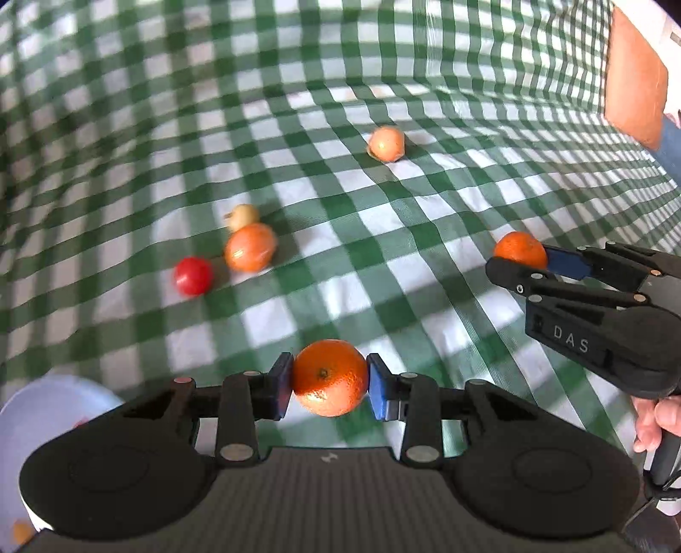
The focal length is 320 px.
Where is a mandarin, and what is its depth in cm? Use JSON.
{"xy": [330, 377], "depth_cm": 12.7}
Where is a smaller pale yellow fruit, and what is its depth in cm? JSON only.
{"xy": [241, 216], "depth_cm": 23.9}
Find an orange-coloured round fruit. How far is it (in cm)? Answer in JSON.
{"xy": [250, 247], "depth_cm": 21.9}
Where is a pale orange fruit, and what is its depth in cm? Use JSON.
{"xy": [386, 144], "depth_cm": 29.2}
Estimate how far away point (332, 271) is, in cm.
23.7
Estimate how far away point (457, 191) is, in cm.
29.7
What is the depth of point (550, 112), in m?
0.443
